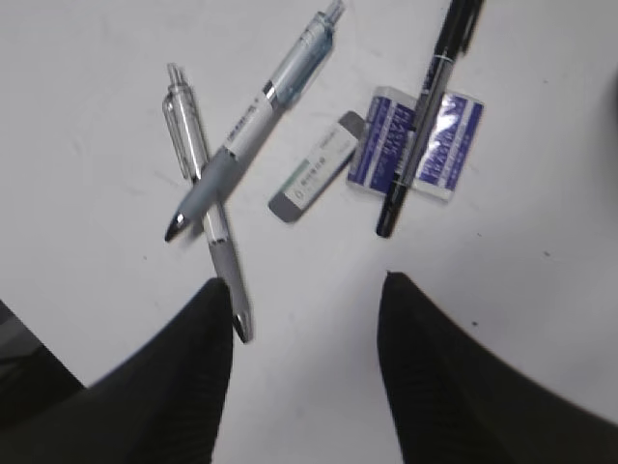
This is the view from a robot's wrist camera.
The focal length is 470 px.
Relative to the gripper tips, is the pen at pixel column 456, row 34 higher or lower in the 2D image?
higher

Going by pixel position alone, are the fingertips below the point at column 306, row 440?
no

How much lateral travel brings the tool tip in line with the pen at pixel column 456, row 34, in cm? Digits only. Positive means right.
7.2

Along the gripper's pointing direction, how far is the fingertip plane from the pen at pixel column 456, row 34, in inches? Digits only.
5.2

